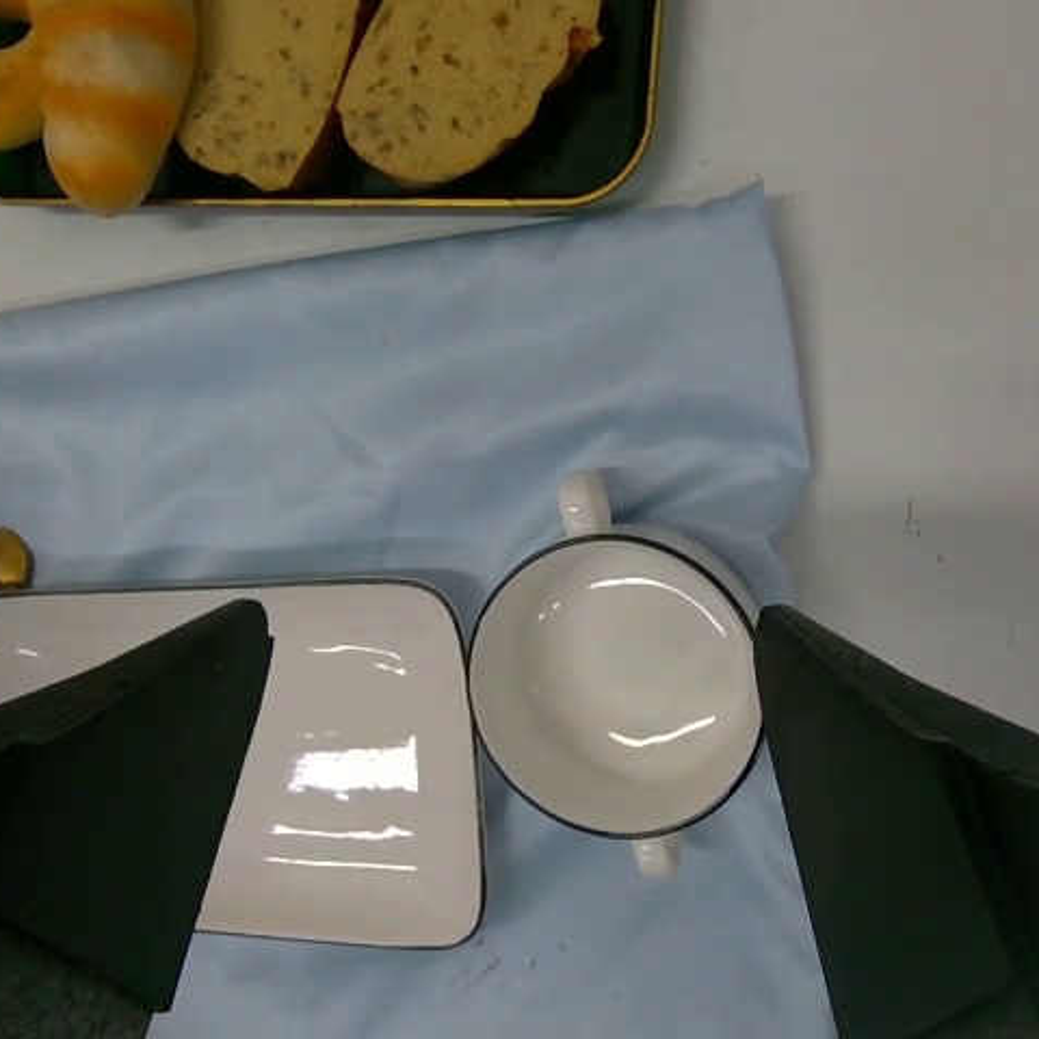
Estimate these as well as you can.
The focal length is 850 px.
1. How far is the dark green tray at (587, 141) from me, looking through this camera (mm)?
About 320 millimetres
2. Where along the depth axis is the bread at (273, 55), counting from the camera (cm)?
About 32.9 centimetres
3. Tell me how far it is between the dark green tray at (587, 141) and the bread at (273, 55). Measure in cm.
About 12.8 centimetres
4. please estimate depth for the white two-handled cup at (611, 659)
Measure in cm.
About 32.5 centimetres
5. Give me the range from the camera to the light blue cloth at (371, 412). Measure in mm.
About 352 millimetres
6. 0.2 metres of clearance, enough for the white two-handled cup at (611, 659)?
Yes
